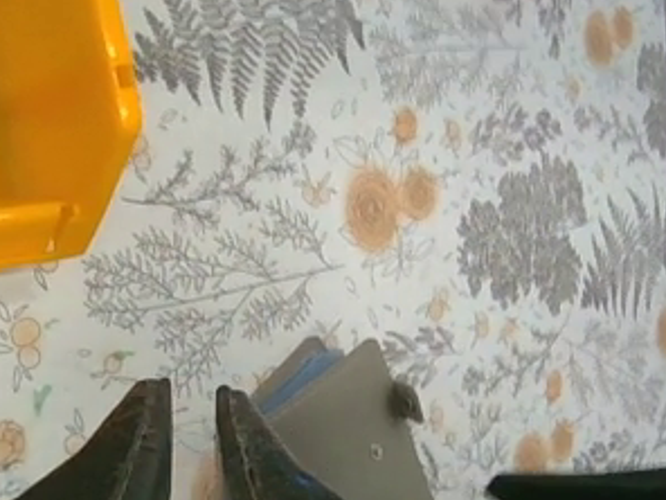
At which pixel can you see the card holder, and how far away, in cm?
[367,440], 43.7 cm

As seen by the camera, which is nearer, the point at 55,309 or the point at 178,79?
the point at 55,309

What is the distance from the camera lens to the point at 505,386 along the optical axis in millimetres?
573

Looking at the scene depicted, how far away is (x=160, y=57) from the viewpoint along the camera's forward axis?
0.384 metres

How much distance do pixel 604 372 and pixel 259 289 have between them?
341mm

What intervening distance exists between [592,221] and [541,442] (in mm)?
164

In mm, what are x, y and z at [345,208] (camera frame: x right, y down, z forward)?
(5, -21, 468)

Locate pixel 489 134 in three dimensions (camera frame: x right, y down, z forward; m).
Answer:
(0.094, -0.071, 0.568)

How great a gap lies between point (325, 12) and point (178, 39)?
99mm

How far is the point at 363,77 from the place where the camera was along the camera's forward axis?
48.2 cm

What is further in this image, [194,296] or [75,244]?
[194,296]

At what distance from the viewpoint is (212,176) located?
403mm

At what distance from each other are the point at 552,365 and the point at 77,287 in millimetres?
370

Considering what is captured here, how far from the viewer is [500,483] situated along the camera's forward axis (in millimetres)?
361

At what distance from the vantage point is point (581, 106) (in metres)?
0.652

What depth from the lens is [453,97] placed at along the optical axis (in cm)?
54.1

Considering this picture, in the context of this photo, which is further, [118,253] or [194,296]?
[194,296]

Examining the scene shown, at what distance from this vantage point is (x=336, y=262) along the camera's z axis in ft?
1.515

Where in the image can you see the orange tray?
(28, 66)
